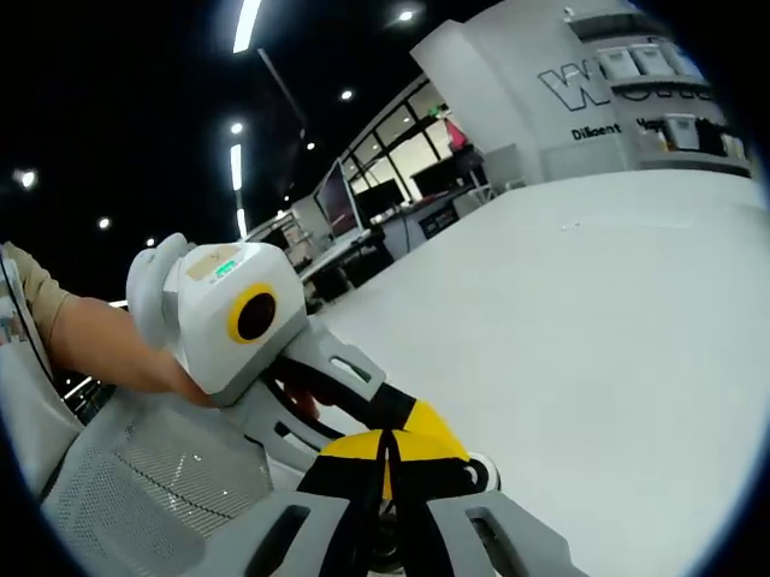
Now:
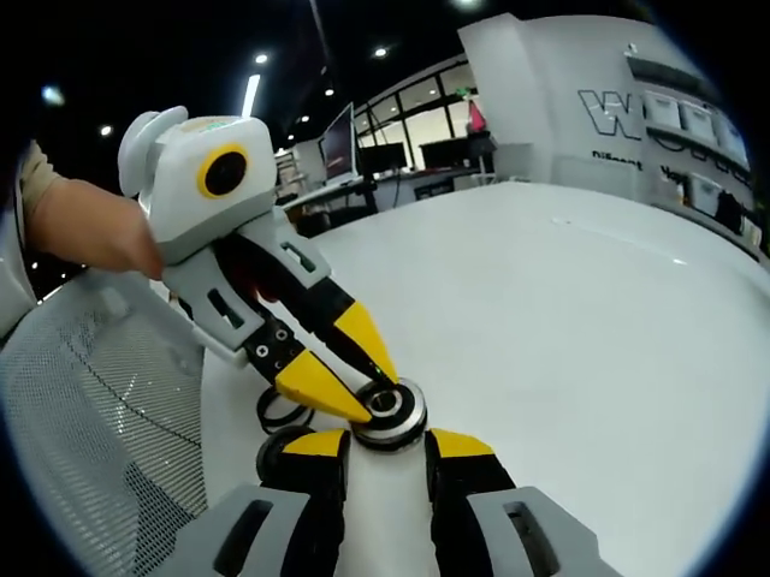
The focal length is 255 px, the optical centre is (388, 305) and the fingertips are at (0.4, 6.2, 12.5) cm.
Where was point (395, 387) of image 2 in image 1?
[468, 464]
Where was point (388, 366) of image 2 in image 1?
[457, 448]
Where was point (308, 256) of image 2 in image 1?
[359, 365]
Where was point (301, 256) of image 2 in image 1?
[351, 365]
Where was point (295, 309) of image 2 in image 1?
[359, 416]
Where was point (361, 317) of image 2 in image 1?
[427, 415]
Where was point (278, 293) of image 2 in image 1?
[336, 402]
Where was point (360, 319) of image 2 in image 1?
[426, 416]
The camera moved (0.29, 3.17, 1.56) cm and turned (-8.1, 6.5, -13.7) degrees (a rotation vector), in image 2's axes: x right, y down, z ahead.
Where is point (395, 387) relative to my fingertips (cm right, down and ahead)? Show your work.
In image 1: (468, 464)
Lens distortion: too large to triangulate
Estimated depth ~ 13.1 cm
Right of the camera ~ 0.4 cm
Down from the camera ~ 4.4 cm
From the fingertips = (right, down, depth) - fingertips = (0.4, 4.4, 13.1) - (0.4, 6.2, 12.5) = (0.0, -1.8, 0.6) cm
Is that point where the fingertips would close? maybe
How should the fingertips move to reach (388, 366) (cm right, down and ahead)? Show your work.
In image 1: (457, 448)
Lens distortion: too large to triangulate
Estimated depth ~ 13.2 cm
Right of the camera = (x - centre x) * depth / focal length = (388 - 388) * 13.2 / 255 = 0.0 cm
Down from the camera = (y - centre y) * depth / focal length = (366 - 305) * 13.2 / 255 = 3.2 cm
From the fingertips = (right, down, depth) - fingertips = (0.0, 3.2, 13.2) - (0.4, 6.2, 12.5) = (-0.4, -3.0, 0.7) cm
Is that point where the fingertips would close? no
